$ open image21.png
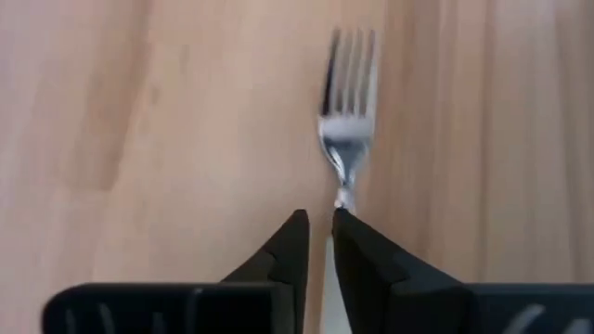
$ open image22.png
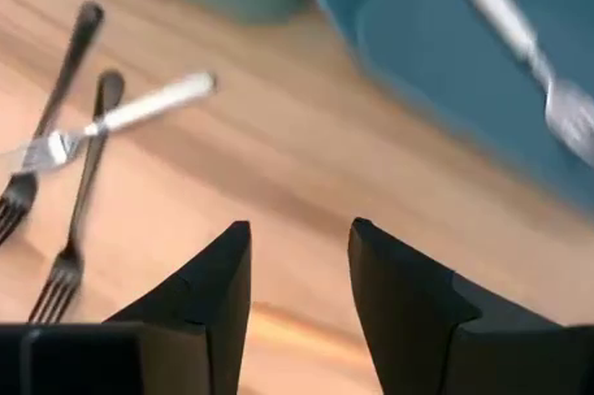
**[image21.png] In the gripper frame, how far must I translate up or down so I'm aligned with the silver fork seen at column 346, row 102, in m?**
0.036 metres up

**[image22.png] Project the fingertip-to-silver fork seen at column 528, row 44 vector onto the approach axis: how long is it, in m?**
0.177 metres

